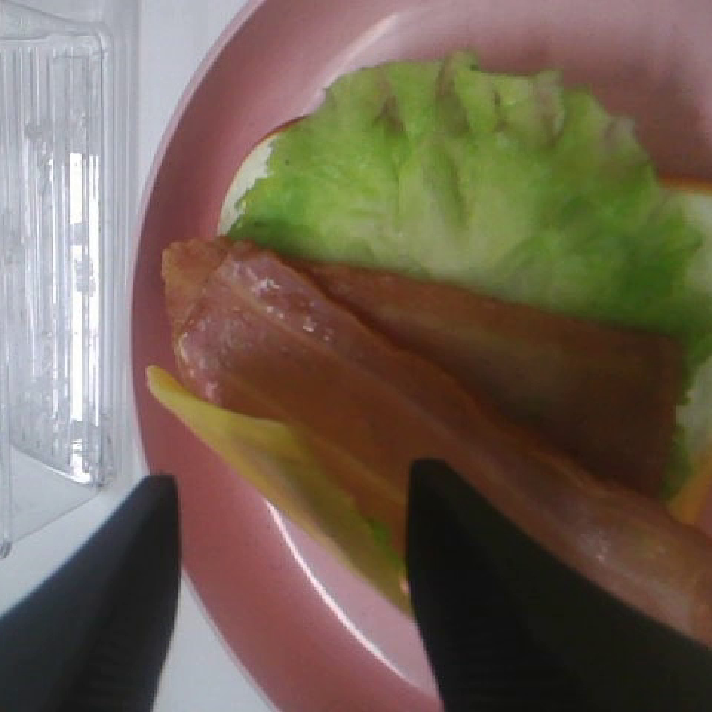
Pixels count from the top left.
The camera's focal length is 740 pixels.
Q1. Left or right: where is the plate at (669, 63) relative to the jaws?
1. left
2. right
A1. 2

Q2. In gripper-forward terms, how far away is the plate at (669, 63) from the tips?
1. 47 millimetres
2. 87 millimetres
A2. 1

